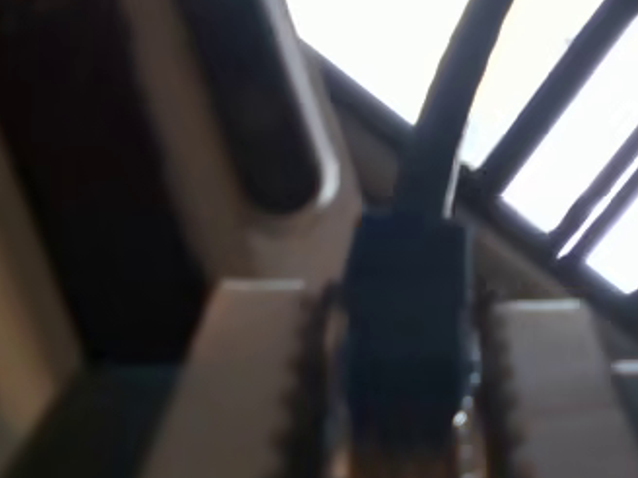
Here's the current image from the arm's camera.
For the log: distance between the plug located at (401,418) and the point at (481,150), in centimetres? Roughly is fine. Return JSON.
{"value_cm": 274}
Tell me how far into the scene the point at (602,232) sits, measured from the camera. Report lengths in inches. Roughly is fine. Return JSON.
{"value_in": 109}
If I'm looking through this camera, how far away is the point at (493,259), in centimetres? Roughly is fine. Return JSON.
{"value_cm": 286}
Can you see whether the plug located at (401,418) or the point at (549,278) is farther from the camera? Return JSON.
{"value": "point at (549,278)"}
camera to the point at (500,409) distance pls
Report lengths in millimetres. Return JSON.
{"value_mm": 97}
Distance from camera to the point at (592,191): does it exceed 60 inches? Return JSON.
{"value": true}
